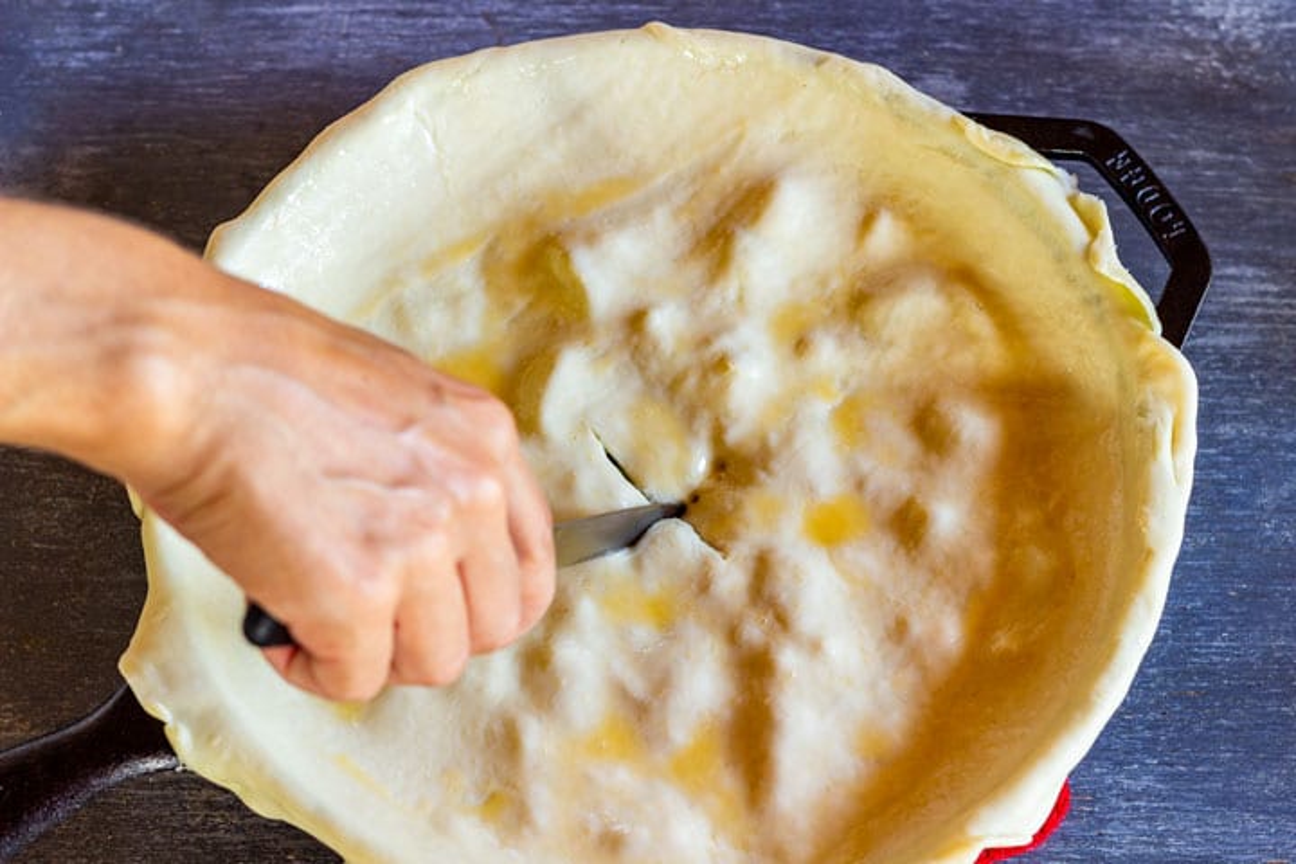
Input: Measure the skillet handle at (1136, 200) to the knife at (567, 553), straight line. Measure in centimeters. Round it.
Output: ~22 cm.
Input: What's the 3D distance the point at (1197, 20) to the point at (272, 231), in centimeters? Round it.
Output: ~36 cm.
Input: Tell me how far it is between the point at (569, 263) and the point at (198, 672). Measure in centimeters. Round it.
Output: ~17 cm.
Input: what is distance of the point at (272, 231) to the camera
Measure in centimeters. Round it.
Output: ~62 cm.
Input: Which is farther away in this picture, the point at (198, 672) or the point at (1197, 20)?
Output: The point at (1197, 20).
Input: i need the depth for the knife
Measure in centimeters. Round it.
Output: ~60 cm.
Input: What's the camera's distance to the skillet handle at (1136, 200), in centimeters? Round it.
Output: ~65 cm.
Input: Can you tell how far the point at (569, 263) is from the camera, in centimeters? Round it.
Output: ~64 cm.
